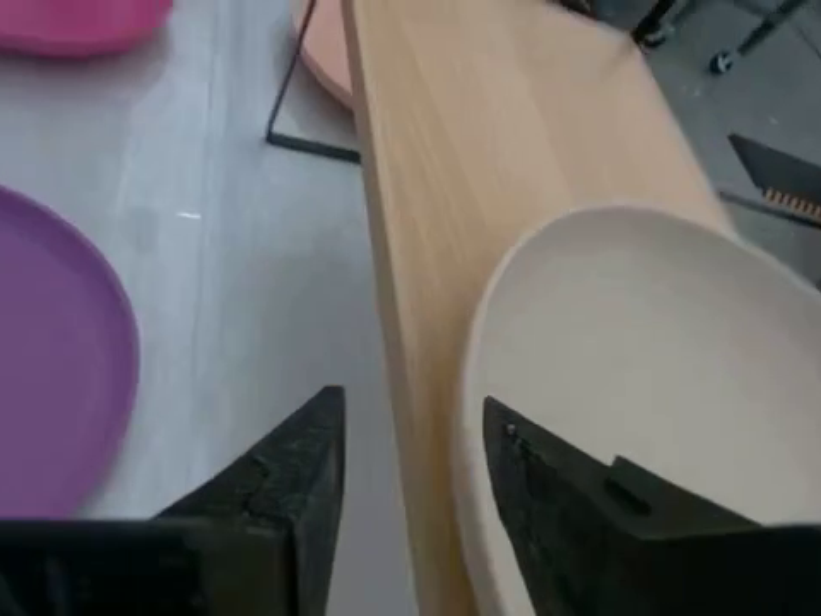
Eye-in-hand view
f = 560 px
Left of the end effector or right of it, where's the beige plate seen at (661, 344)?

right

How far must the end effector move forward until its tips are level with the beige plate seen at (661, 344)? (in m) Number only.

0.081

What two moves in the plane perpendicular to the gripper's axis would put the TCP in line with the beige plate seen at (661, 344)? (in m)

right 0.097, down 0.023

